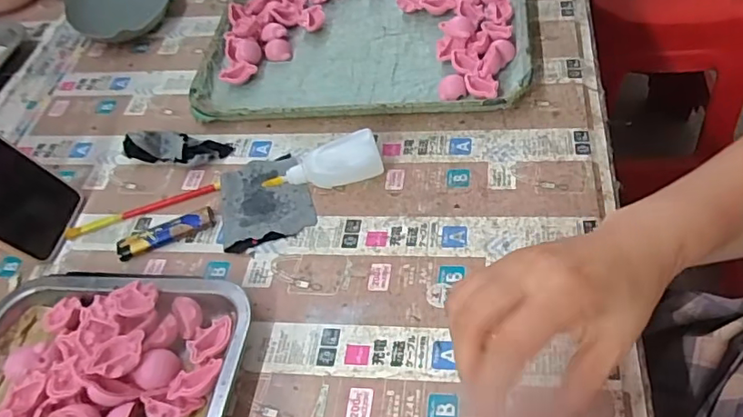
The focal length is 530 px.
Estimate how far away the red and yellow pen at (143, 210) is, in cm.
48.2
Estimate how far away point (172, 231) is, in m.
0.452
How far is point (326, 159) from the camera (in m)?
0.455
